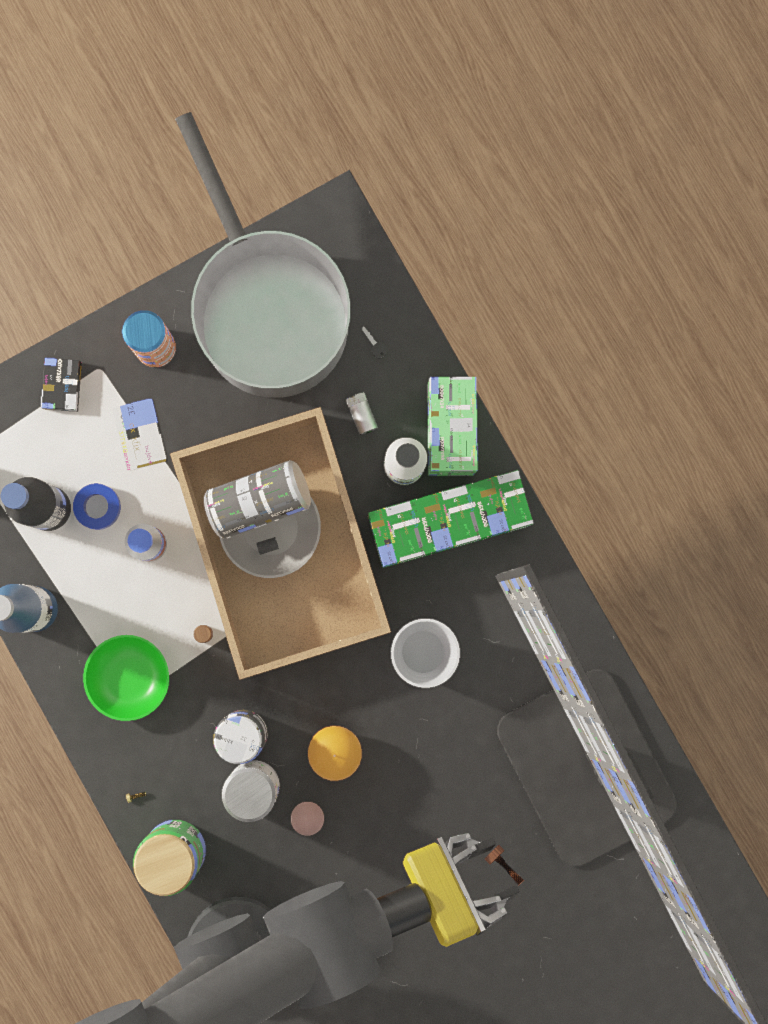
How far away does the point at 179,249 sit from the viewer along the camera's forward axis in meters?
3.062

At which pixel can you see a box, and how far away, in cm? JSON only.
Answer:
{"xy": [452, 426], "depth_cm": 217.6}

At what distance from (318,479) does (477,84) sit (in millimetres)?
1152

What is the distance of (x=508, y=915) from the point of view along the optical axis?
7.260 ft

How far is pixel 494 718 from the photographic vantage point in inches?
87.73

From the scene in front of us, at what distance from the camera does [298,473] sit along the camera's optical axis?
7.049 feet

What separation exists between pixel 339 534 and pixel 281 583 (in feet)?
0.326

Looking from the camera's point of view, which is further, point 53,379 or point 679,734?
point 679,734

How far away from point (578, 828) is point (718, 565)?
955 millimetres

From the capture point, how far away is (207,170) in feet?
6.998

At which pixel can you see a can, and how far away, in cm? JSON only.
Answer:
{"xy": [149, 338], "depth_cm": 211.6}

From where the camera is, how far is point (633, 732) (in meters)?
2.221

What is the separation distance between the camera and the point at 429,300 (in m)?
3.065

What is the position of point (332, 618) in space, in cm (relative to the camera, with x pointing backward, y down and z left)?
(-223.0, 13.9, 6.7)

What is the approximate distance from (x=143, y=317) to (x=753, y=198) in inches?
55.49

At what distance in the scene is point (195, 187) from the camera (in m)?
3.069

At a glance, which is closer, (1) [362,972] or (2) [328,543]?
(1) [362,972]

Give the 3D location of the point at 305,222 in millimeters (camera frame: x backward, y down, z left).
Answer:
(-2265, -385, 104)

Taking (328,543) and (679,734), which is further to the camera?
(679,734)
